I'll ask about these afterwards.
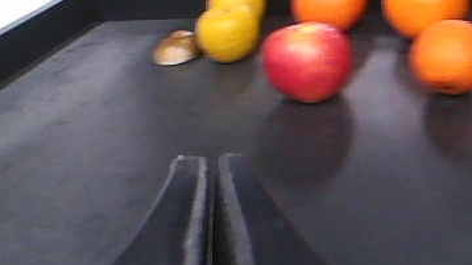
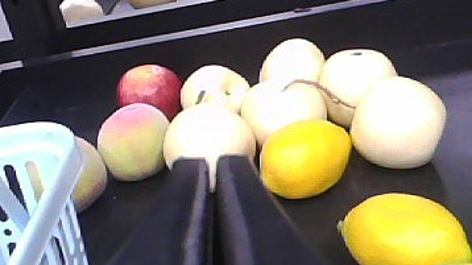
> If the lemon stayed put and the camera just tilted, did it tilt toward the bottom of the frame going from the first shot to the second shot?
no
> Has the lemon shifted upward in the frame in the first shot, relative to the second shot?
yes
